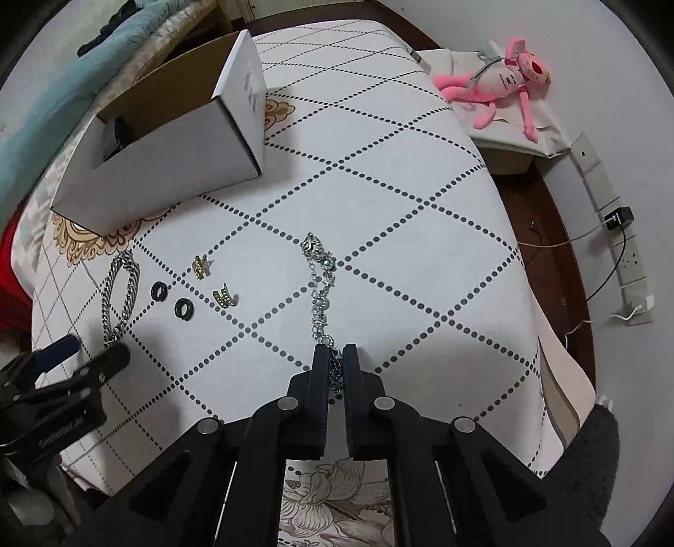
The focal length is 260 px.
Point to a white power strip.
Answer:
(630, 261)

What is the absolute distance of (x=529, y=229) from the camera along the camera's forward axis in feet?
1.860

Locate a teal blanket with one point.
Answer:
(76,95)

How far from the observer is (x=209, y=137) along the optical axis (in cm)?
11.4

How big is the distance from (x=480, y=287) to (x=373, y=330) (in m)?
0.064

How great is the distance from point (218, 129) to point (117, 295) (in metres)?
0.151

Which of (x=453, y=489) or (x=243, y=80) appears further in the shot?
(x=243, y=80)

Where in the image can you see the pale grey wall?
[624, 84]

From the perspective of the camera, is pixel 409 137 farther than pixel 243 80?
Yes

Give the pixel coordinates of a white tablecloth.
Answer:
(379, 177)

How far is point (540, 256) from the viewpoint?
549 millimetres

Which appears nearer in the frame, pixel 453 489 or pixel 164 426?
pixel 453 489

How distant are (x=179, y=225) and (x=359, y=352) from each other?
5.86 inches

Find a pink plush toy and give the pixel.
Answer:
(506, 80)

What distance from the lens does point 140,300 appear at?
5.89 inches

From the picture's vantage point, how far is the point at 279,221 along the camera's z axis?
15.0cm

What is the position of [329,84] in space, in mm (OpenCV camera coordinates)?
(-5, -177, 178)

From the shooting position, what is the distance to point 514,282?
0.124 metres

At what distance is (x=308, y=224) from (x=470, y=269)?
0.315ft

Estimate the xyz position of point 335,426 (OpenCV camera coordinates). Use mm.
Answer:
(0, 73, 121)

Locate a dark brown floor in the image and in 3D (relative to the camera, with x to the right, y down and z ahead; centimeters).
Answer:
[544,236], at (59.9, -14.3, 55.7)

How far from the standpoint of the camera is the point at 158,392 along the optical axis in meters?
0.134

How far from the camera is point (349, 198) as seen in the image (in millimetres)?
148
